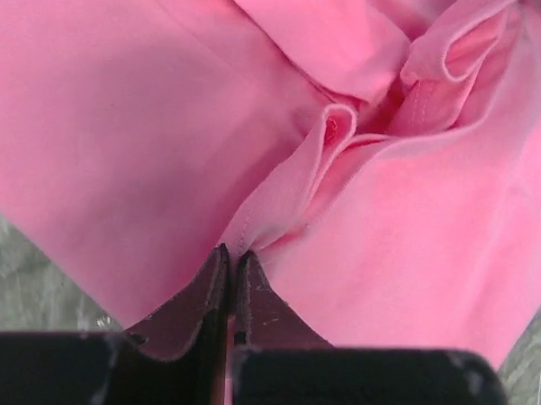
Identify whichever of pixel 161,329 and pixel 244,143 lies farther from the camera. pixel 244,143
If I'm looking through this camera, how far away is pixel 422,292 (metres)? 0.24 meters
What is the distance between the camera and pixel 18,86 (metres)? 0.14 meters
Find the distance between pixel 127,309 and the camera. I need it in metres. 0.17 meters
